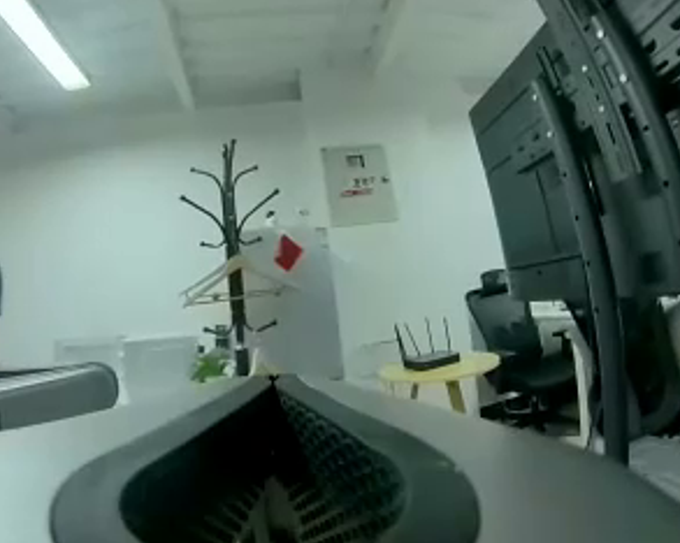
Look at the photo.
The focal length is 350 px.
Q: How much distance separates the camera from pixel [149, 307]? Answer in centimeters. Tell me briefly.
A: Pixel [149, 307] appears at a camera distance of 216.8 cm.
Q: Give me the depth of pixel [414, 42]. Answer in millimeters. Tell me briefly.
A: Looking through the camera, pixel [414, 42] is about 2349 mm away.
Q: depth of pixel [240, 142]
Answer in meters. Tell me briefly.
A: In camera coordinates, pixel [240, 142] has a depth of 2.382 m.
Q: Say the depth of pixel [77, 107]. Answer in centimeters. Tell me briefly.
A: Relative to the camera, pixel [77, 107] sits at a depth of 220.8 cm.
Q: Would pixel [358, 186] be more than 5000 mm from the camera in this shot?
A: No.
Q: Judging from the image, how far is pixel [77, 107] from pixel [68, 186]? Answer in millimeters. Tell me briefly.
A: Measured in 3D, the distance from pixel [77, 107] to pixel [68, 186] is 755 mm.
